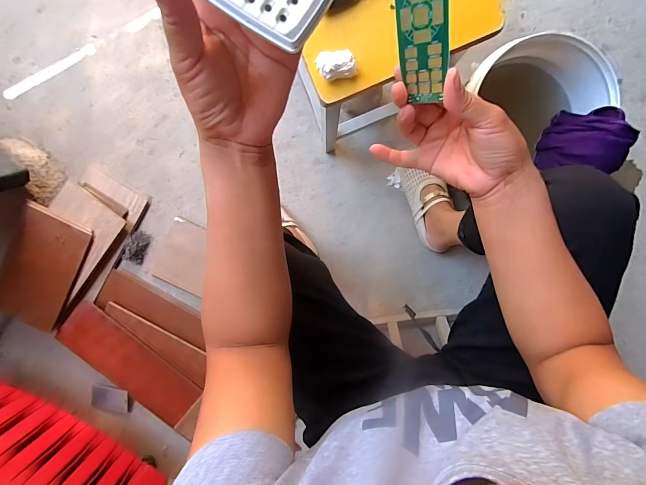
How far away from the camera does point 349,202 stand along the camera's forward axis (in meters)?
0.856

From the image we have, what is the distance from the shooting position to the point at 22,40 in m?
0.841

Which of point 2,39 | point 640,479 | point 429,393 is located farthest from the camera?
point 2,39

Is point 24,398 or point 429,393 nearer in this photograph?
point 429,393

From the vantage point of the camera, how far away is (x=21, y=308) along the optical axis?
881 millimetres

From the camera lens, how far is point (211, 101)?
0.234 m

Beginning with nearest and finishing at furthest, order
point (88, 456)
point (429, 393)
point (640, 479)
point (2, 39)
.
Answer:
point (640, 479), point (429, 393), point (88, 456), point (2, 39)

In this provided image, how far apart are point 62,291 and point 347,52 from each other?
2.942ft

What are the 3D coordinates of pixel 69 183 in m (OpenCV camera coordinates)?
(-0.615, -0.142, 0.829)

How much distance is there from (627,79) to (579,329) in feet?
2.847

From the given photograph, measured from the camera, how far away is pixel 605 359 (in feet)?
0.957

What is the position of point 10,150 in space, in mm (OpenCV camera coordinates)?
(-750, -220, 826)

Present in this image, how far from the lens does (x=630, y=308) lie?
0.978 m

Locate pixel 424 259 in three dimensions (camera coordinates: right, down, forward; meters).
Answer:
(0.268, 0.047, 0.864)

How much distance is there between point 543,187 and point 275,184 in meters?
0.248

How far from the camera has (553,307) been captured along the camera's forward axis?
1.054ft

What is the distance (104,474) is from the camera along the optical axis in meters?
0.716

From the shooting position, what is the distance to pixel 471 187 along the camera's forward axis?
32.1 cm

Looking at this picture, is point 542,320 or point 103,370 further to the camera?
point 103,370

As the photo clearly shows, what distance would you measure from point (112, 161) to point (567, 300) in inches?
38.31

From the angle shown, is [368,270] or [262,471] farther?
[368,270]

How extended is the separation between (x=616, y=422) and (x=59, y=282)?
1.075 m

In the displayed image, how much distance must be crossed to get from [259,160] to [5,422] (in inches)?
34.34
